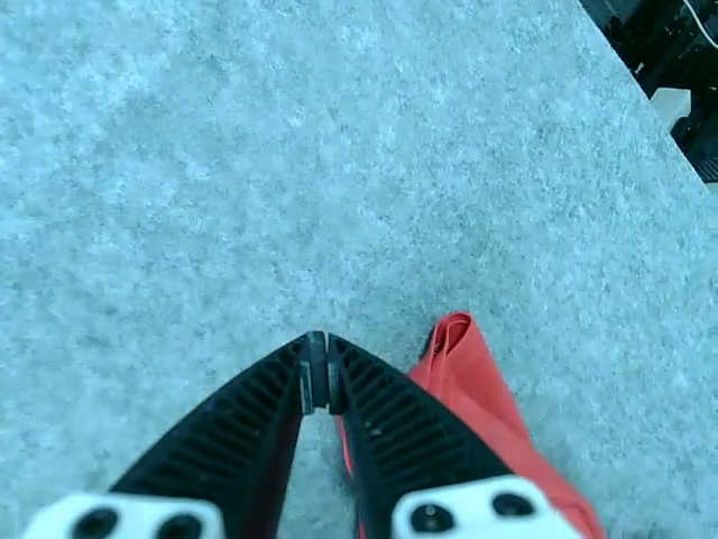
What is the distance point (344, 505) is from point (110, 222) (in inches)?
6.42

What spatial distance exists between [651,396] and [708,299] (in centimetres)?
7.0

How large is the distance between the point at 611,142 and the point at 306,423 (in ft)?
0.728

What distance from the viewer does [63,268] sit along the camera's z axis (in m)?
0.200

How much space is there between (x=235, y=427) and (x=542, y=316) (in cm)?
21.6

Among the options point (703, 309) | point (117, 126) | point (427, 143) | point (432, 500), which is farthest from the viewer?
point (703, 309)

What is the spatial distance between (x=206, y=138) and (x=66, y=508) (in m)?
0.169

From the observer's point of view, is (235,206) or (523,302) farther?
(523,302)

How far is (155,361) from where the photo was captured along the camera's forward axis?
212 millimetres

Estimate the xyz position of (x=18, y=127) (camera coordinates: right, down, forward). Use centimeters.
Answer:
(-12.4, -5.1, 19.5)

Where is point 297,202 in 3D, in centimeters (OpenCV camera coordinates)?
(-2.1, -2.7, 23.0)

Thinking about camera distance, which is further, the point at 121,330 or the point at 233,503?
the point at 121,330

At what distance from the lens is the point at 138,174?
0.209m

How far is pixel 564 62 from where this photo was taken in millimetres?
275

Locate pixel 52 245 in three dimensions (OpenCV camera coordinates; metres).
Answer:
(-0.114, -0.007, 0.199)

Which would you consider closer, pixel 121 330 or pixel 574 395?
pixel 121 330

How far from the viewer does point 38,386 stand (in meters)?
0.198

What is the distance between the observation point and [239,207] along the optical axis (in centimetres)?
22.2

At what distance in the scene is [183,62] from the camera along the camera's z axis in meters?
0.215

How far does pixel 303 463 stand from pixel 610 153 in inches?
9.05

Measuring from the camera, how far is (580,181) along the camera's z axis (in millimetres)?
277

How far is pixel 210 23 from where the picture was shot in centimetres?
21.9

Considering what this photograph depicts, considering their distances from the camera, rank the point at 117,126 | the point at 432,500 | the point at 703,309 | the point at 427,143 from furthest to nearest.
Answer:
the point at 703,309
the point at 427,143
the point at 117,126
the point at 432,500
